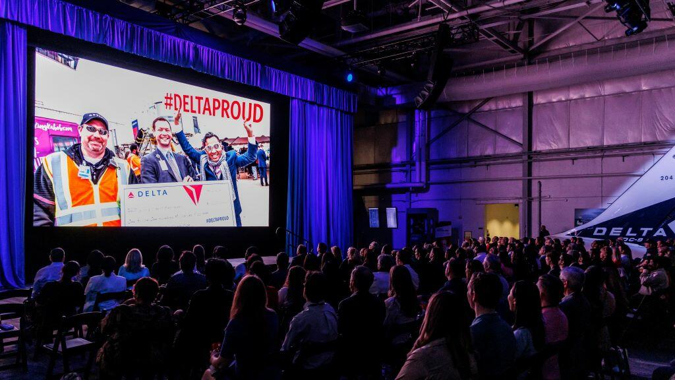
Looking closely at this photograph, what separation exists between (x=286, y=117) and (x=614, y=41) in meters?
9.10

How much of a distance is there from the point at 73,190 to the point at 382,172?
470 inches

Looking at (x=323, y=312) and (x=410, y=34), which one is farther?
(x=410, y=34)

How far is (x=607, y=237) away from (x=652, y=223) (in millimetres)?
1083

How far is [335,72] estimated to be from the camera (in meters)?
16.0

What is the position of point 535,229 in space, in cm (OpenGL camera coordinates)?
(589, -117, -1551)

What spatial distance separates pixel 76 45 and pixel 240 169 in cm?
456

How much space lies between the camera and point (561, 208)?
15.1 m

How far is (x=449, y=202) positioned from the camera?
57.6 feet

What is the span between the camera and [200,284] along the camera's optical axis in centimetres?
498

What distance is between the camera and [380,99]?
18.0m

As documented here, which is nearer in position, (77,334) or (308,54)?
(77,334)

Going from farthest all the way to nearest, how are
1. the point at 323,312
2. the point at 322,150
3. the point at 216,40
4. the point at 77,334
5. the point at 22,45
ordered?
the point at 322,150
the point at 216,40
the point at 22,45
the point at 77,334
the point at 323,312

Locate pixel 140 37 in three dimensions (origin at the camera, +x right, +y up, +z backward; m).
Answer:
(-4.02, 3.11, -10.62)

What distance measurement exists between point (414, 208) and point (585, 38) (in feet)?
23.8

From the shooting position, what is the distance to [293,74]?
47.7ft

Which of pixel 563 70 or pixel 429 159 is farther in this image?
pixel 429 159

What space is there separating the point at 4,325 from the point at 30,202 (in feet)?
15.1

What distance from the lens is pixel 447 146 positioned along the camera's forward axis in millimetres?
17953

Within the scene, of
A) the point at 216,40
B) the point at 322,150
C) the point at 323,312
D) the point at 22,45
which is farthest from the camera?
the point at 322,150

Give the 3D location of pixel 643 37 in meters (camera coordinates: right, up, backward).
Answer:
(7.95, 3.95, -13.56)

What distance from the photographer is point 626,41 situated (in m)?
13.7

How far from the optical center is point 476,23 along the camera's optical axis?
12844mm
